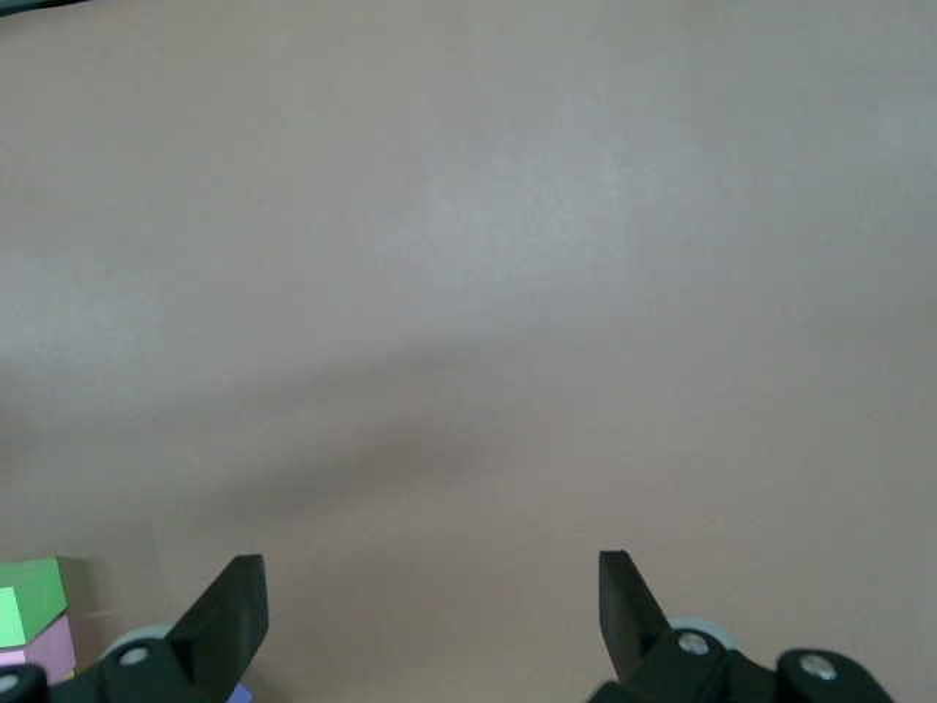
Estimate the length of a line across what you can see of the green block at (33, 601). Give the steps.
Actual span ≈ 7.7 cm
Opposite edges: (33, 561), (33, 637)
Span in the image = 637 − 561 = 76 px
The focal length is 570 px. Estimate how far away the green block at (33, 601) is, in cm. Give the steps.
Distance from the camera = focal length × actual span ÷ span in the image = 570 × 7.7 ÷ 76 = 57.8 cm
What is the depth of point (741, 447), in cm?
60.9
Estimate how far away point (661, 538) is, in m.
0.620
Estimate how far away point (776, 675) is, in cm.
10.1
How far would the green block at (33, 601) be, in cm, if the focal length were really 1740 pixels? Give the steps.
Distance from the camera = focal length × actual span ÷ span in the image = 1740 × 7.7 ÷ 76 = 176.3 cm
